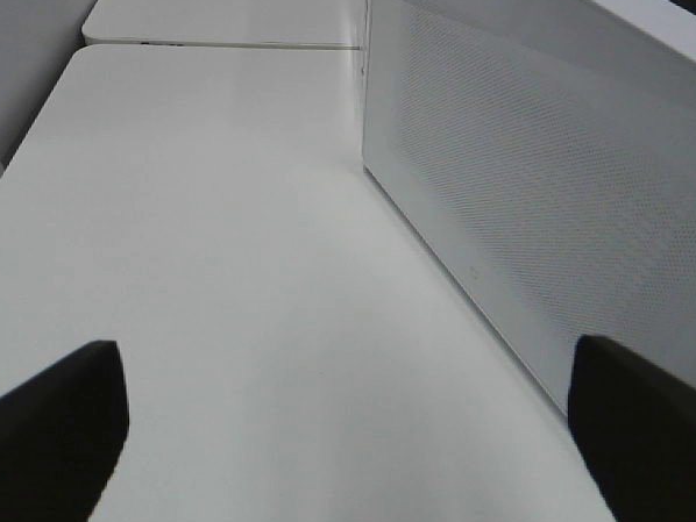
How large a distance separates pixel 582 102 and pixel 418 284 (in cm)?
20.5

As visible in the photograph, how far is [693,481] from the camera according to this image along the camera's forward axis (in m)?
0.09

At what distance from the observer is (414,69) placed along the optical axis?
0.39m

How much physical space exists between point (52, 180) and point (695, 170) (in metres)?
0.50

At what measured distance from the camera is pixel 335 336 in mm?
410

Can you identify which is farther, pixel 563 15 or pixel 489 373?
pixel 489 373

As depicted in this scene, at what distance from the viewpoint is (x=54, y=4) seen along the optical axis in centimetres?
64.3

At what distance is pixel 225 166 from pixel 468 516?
1.155 feet

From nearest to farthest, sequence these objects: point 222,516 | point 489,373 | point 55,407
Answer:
1. point 55,407
2. point 222,516
3. point 489,373

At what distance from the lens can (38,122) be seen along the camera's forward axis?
57.4 centimetres

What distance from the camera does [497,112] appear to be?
0.32 meters

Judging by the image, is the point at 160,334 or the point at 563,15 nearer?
the point at 563,15

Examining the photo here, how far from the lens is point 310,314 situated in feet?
1.39

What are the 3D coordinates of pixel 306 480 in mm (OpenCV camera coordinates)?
(-24, 129, 347)

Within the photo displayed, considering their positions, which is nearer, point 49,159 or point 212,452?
point 212,452

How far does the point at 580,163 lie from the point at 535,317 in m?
0.12

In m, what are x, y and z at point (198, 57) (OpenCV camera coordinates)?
(-0.170, -0.232, 0.648)

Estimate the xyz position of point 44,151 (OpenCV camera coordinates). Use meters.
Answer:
(-0.286, -0.104, 0.544)

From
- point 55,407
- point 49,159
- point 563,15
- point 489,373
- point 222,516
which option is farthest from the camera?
point 49,159

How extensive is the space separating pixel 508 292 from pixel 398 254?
10.2cm

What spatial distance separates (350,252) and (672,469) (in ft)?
1.23

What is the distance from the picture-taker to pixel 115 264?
455 millimetres

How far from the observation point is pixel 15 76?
58.3 centimetres
